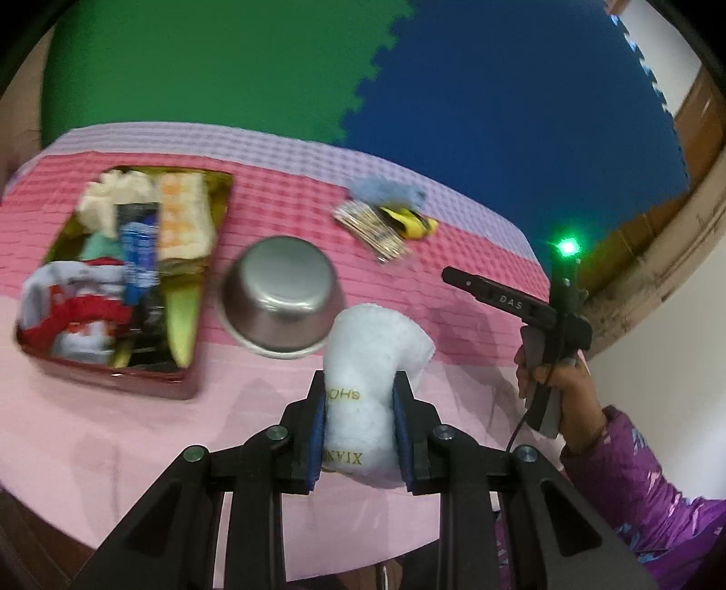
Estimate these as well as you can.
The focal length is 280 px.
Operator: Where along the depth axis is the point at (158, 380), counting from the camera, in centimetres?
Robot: 13.3 centimetres
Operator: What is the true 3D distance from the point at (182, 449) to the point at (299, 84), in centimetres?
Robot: 54.7 centimetres
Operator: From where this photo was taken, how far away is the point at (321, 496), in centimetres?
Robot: 17.4 centimetres
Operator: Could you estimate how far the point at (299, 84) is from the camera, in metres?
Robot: 0.373 metres
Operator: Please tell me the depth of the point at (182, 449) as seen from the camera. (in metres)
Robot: 0.151 metres
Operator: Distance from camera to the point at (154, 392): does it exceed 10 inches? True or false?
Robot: false
